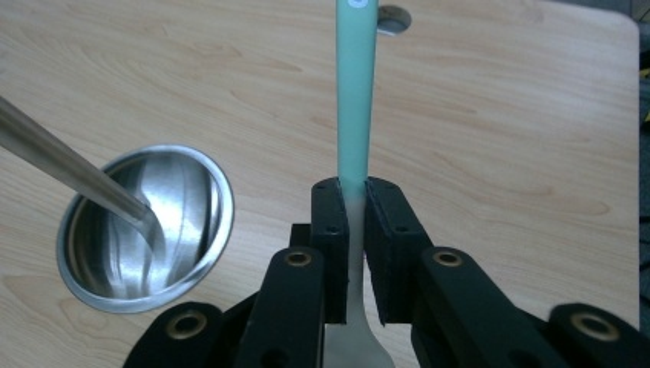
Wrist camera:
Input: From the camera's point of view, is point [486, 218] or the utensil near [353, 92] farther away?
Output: Of the utensil near [353, 92] and point [486, 218], the more remote from the camera is point [486, 218].
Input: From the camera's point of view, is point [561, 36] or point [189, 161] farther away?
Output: Of point [189, 161] and point [561, 36], the more remote from the camera is point [561, 36].
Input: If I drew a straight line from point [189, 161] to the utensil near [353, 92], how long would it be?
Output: The real-world distance between point [189, 161] and the utensil near [353, 92] is approximately 0.249 m.
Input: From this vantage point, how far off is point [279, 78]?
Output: The z-distance from the camera to point [279, 78] is 0.340 m.
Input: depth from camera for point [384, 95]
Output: Seen from the camera, point [384, 95] lies at a depth of 0.324 m.
